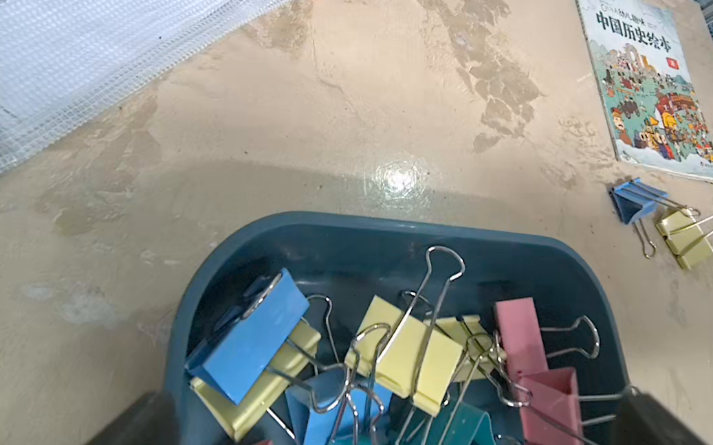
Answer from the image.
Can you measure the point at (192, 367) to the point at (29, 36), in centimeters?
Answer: Measured point to point, the point at (192, 367) and the point at (29, 36) are 16.4 centimeters apart.
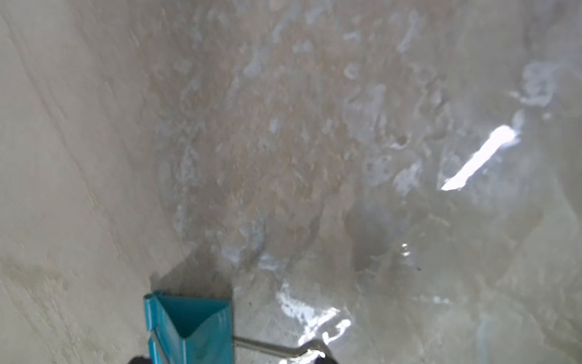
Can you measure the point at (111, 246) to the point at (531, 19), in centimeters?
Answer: Measured point to point, the point at (111, 246) and the point at (531, 19) are 14.9 centimeters apart.
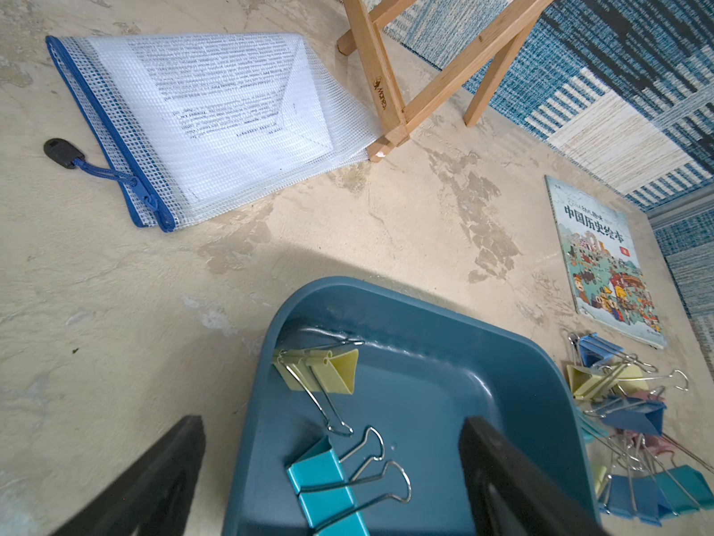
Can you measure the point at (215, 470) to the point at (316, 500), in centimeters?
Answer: Measured point to point, the point at (215, 470) and the point at (316, 500) are 6.0 centimeters apart.
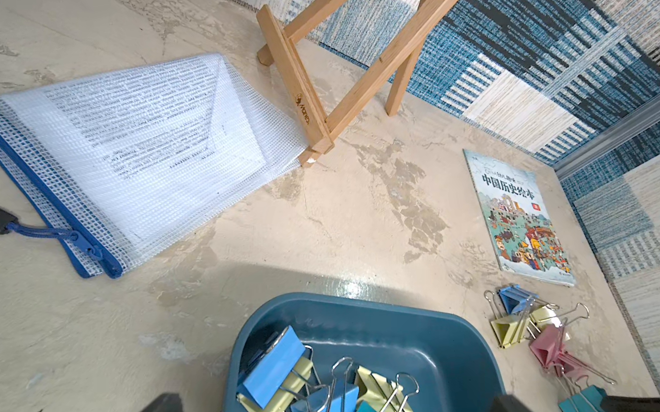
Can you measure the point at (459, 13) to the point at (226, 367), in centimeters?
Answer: Measured point to point, the point at (459, 13) and the point at (226, 367) are 59.1 centimeters apart.
